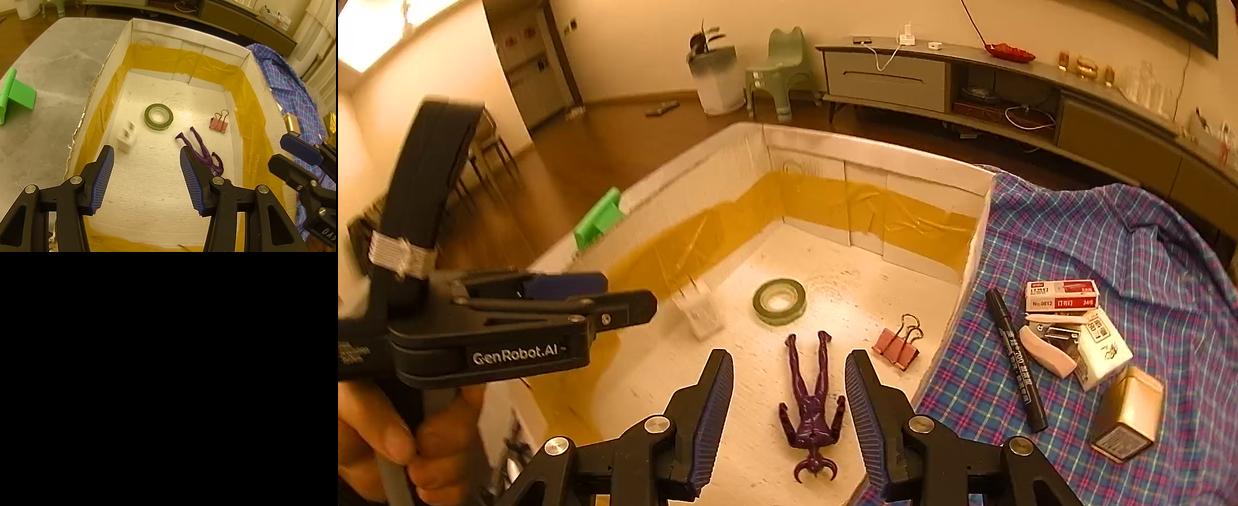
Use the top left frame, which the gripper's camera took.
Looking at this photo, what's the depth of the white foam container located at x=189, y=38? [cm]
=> 24.2 cm
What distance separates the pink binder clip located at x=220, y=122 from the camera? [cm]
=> 26.5 cm
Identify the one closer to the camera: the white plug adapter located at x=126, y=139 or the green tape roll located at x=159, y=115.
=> The white plug adapter
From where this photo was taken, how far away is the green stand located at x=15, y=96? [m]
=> 0.217 m
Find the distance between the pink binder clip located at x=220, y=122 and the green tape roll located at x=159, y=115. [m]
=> 0.112 m
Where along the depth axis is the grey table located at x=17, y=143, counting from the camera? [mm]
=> 208 mm
